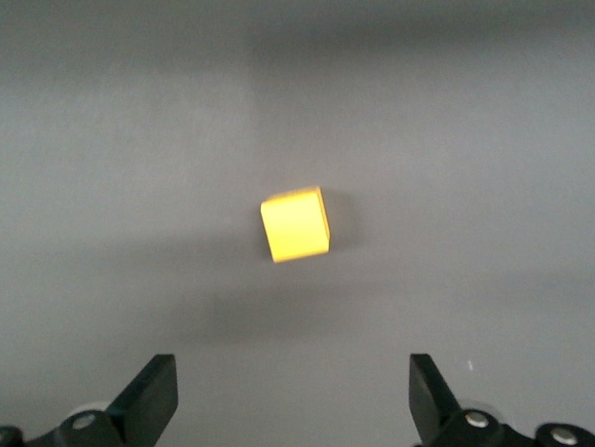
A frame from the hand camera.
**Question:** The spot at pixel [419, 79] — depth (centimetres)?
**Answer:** Somewhere near 34.9 centimetres.

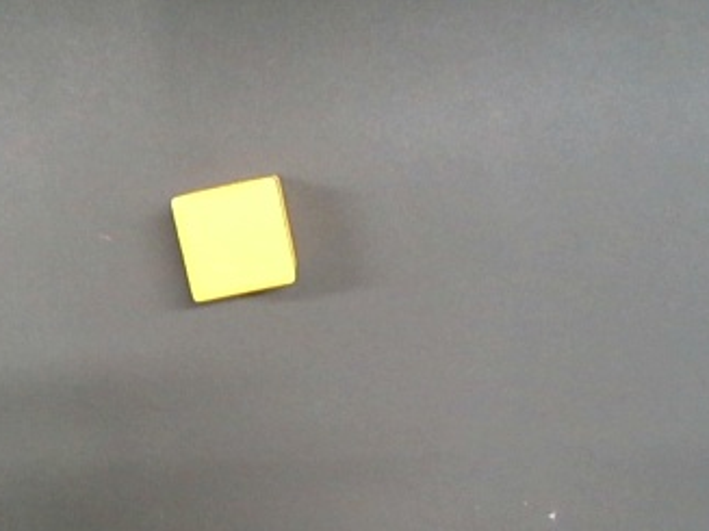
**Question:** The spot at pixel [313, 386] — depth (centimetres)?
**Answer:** Somewhere near 44.8 centimetres.

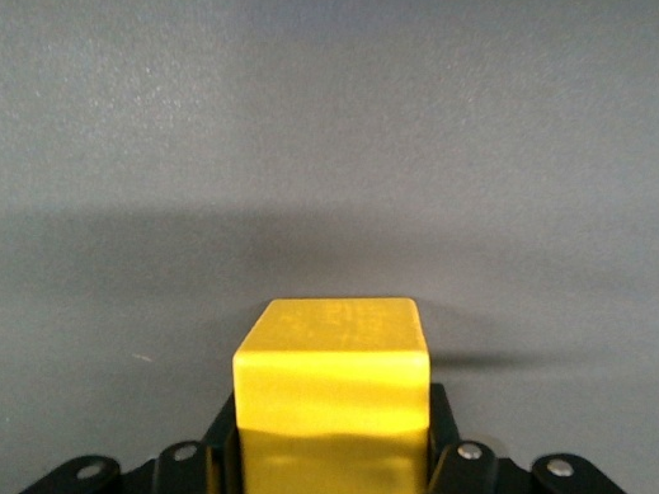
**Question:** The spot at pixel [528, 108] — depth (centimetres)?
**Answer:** Somewhere near 15.0 centimetres.

